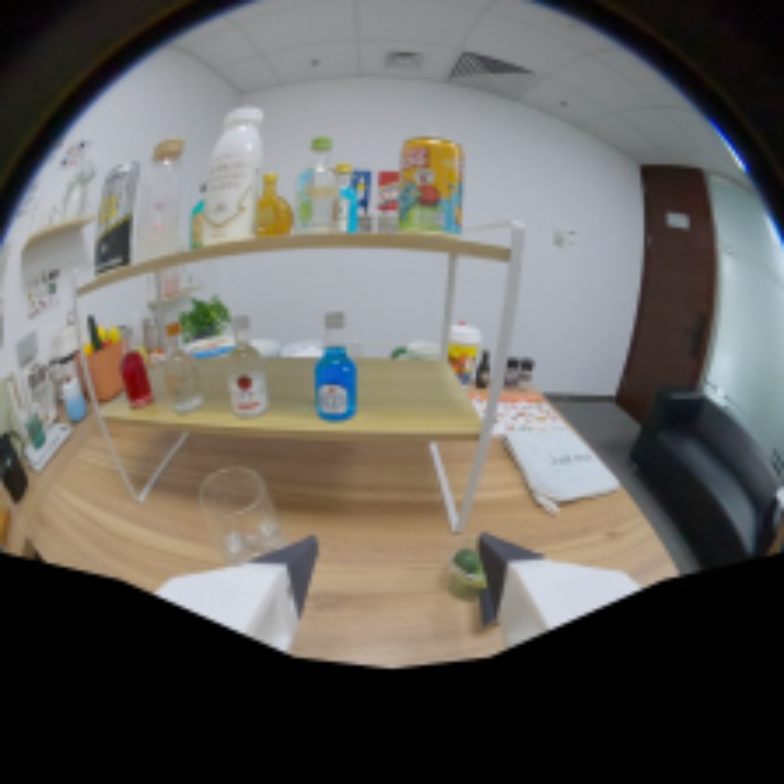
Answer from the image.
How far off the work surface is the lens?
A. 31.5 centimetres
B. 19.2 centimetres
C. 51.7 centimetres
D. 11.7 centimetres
A.
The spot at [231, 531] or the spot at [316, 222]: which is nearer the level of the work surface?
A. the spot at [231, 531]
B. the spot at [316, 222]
A.
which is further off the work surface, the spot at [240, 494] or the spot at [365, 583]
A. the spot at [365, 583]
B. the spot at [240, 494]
B.
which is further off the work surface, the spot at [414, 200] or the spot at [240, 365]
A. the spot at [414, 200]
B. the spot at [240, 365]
A.
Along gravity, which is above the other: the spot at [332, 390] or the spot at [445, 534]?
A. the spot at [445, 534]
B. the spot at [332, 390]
B.
